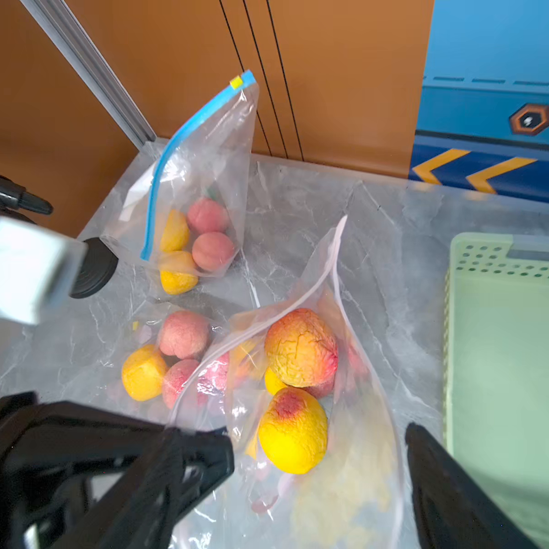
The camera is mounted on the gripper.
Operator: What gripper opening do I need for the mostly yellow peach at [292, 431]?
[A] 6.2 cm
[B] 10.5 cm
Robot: [A] 6.2 cm
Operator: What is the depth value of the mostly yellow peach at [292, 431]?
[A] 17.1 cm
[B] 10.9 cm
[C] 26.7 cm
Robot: [C] 26.7 cm
